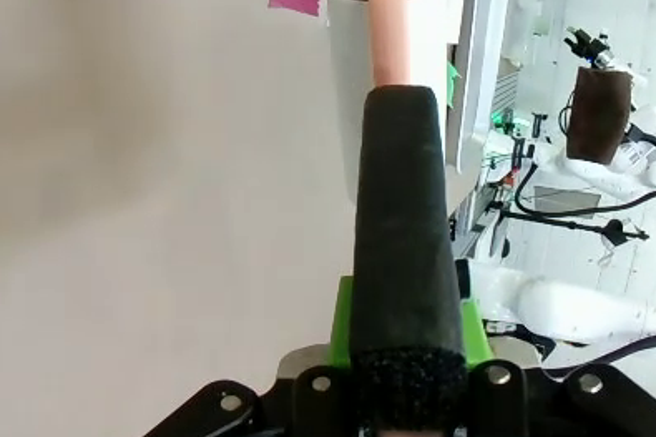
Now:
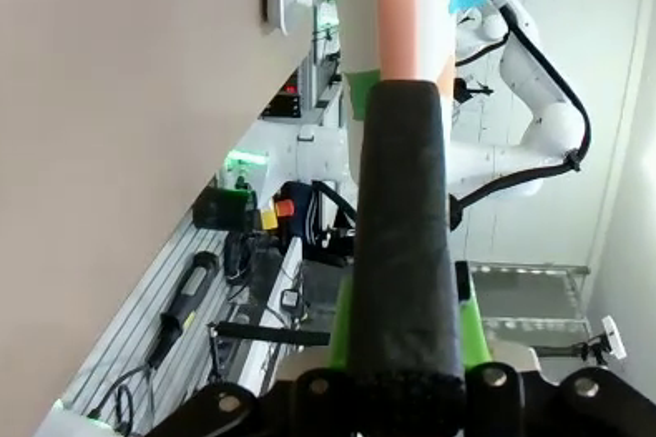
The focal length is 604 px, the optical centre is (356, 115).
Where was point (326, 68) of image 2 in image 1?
[486, 195]
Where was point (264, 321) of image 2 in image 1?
out of view
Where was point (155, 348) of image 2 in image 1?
out of view
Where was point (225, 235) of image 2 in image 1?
hidden
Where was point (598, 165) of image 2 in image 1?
out of view
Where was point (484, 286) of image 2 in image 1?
hidden
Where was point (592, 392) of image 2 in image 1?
on the gripper
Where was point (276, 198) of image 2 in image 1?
hidden
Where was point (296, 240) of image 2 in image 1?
hidden
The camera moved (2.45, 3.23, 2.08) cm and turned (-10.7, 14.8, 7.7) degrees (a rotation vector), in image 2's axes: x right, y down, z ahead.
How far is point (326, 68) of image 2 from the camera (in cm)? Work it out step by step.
Match in image 1: (486, 195)
Lens distortion: small
Without the rotation = (486, 195) rotated by (10.7, -14.8, -7.7) degrees = (329, 74)
Disparity in y = 74 - 68 = 6 px, too small to triangulate
Estimated depth ~ 250.2 cm
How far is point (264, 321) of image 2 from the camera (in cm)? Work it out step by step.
Match in image 1: out of view, so can't triangulate
Estimated depth ~ 120.4 cm
